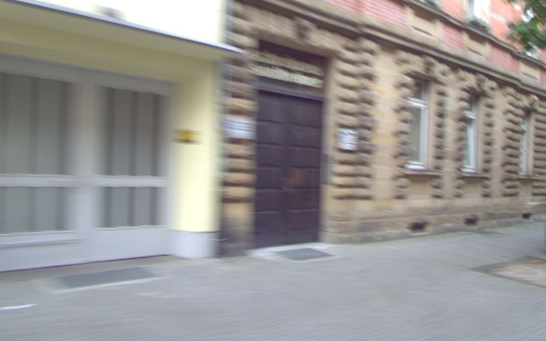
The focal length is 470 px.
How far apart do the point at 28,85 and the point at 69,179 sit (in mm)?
1228

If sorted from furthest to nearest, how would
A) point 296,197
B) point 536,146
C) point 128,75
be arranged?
1. point 536,146
2. point 296,197
3. point 128,75

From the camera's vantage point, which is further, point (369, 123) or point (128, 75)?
point (369, 123)

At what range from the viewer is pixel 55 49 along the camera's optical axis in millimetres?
5874

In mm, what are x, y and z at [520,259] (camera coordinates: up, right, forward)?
(-1532, 4430, 8115)

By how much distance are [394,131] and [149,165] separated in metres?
5.21

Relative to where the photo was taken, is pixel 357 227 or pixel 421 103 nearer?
pixel 357 227

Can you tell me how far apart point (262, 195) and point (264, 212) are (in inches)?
11.7

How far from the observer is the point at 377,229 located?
9.33 metres

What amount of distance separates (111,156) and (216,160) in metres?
1.49

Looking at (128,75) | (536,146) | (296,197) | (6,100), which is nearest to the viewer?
(6,100)

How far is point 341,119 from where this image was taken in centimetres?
881

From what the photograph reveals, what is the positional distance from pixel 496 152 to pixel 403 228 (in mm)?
4753

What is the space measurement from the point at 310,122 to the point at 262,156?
1.27 meters

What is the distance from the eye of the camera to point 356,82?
29.6ft

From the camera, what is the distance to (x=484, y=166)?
12215mm

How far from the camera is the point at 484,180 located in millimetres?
12220

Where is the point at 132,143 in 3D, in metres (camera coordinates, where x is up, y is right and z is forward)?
(0.38, -2.00, 6.79)

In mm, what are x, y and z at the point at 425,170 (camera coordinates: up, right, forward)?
(-4, 3400, 10257)

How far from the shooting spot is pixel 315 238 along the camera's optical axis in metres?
8.88

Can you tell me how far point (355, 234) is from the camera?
9010mm

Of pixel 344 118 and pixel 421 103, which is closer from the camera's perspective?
pixel 344 118

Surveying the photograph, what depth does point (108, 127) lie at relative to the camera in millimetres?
6608
